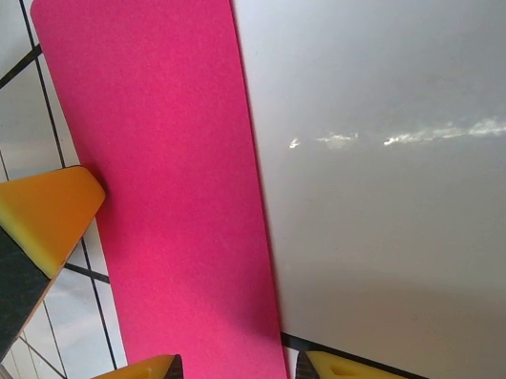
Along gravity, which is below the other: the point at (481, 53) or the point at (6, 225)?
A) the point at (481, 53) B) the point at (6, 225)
A
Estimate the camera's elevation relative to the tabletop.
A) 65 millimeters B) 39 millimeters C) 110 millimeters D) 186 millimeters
A
